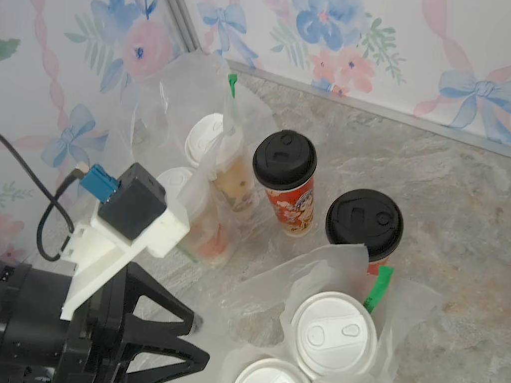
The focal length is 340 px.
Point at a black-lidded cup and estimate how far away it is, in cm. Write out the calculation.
Location: (365, 218)
Edge pixels: (335, 200), (395, 248)
Apparent size = √((395 - 335)² + (248 - 200)²) = 77 px
Actual size ≈ 8.8 cm
Distance from the camera = focal length · actual size / apparent size = 340 · 8.8 / 77 = 38.9 cm
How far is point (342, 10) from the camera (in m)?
0.603
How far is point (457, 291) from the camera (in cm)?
51.1
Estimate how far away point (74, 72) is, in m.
0.704
